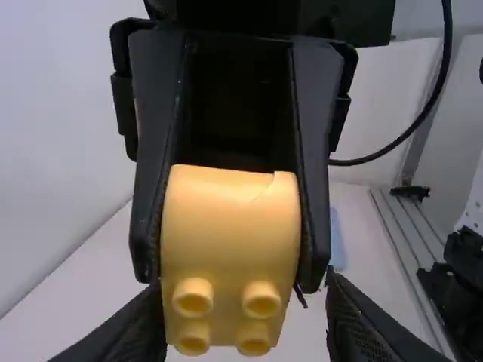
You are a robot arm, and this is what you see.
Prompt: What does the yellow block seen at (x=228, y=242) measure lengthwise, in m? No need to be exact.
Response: 0.05 m

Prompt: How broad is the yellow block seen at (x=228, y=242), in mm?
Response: 30 mm

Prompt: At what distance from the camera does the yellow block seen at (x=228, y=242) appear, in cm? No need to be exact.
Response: 6 cm

